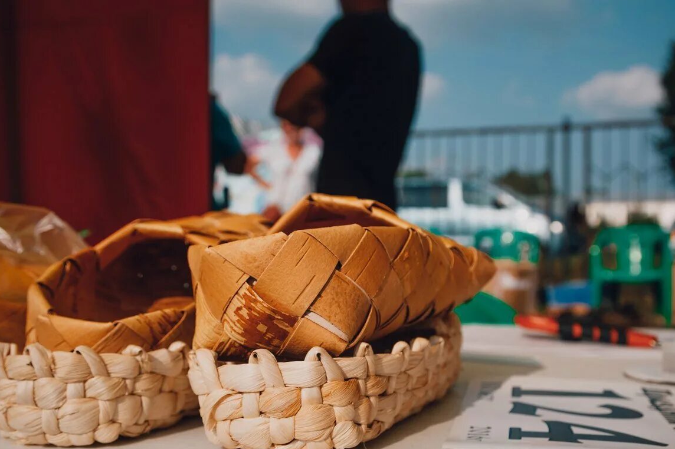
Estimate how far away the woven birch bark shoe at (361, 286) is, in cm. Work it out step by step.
Opposite edges: (192, 347), (456, 241)
Real span across the line of sight ≈ 21.1 cm
Span in pixels = √((456 − 192)² + (347 − 241)²) = 284 px
Focal length ≈ 610 px
Distance from the camera = focal length × real span ÷ span in pixels = 610 × 21.1 ÷ 284 = 45.3 cm
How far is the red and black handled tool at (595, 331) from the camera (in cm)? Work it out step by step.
Opposite edges: (514, 322), (659, 342)
Real span across the line of sight ≈ 27.3 cm
Span in pixels = √((659 − 514)² + (342 − 322)²) = 146 px
Distance from the camera = focal length × real span ÷ span in pixels = 610 × 27.3 ÷ 146 = 114.1 cm
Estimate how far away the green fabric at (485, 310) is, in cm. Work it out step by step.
Opposite edges: (454, 311), (516, 312)
Real span across the line of sight ≈ 18.1 cm
Span in pixels = √((516 − 454)² + (312 − 311)²) = 62 px
Distance from the camera = focal length × real span ÷ span in pixels = 610 × 18.1 ÷ 62 = 178.1 cm
